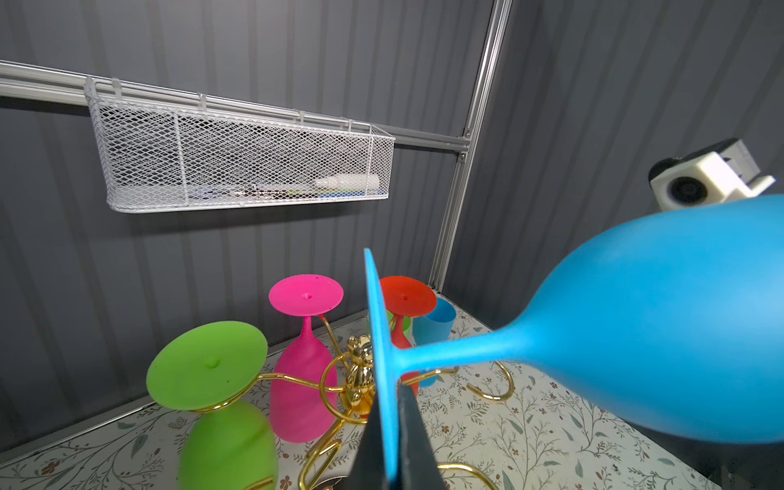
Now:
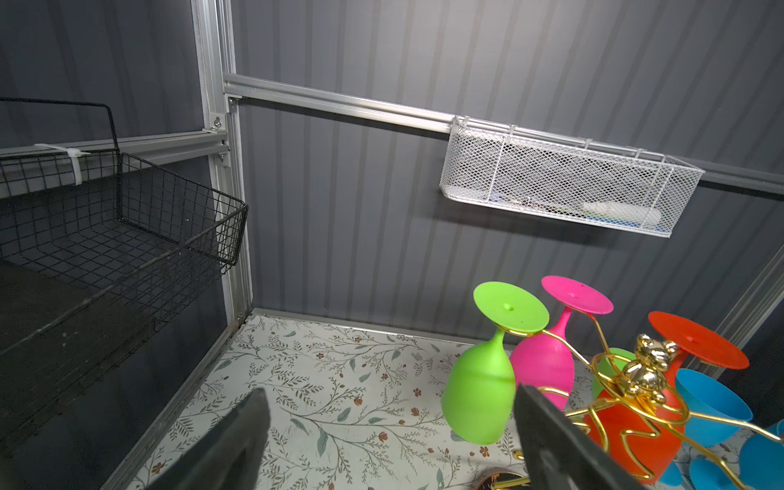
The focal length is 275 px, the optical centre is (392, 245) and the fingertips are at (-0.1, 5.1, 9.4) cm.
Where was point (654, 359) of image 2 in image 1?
[364, 357]
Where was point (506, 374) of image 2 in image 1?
[248, 435]
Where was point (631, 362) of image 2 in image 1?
[351, 365]
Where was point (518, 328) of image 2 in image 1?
[221, 398]
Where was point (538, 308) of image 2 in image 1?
[253, 346]
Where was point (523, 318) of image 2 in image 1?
[230, 374]
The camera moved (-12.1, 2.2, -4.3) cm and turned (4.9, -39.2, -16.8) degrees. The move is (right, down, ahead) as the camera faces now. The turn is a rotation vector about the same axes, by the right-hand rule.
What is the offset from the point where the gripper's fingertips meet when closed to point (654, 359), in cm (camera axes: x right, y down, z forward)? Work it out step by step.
Match in image 1: (364, 357)
Lens distortion: small
With the camera's turn undone = (364, 357) rotated by (-4.9, 39.2, 16.8) degrees = (527, 420)
Parallax in x = 527 - 654 = -127 px
Pixels from centre = 527 - 392 = 135 px
Depth = (focal length · move right - pixels from centre · move ahead) / parallax = (275 · (-12.1) - 135 · (-4.3)) / (-127) = (-3327.5 - (-580.5)) / (-127) = -2747 / (-127) = 21.6 cm
Right of the camera ≈ 20.7 cm
Down from the camera ≈ 8.4 cm
Offset = (right, down, depth) - fingertips = (20.7, 8.4, 21.6) - (-0.1, 5.1, 9.4) = (20.8, 3.3, 12.2) cm
Would the fingertips close on that exact spot? no
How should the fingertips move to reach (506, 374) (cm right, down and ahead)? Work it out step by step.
Match in image 1: (248, 435)
Lens distortion: small
With the camera's turn undone = (248, 435) rotated by (-4.9, 39.2, 16.8) degrees = (397, 419)
Parallax in x = 397 - 506 = -109 px
Pixels from centre = 397 - 392 = 5 px
Depth = (focal length · move right - pixels from centre · move ahead) / parallax = (275 · (-12.1) - 5 · (-4.3)) / (-109) = (-3327.5 - (-21.5)) / (-109) = -3306 / (-109) = 30.3 cm
Right of the camera ≈ 12.7 cm
Down from the camera ≈ 13.4 cm
Offset = (right, down, depth) - fingertips = (12.7, 13.4, 30.3) - (-0.1, 5.1, 9.4) = (12.8, 8.3, 20.9) cm
Would the fingertips close on that exact spot? no
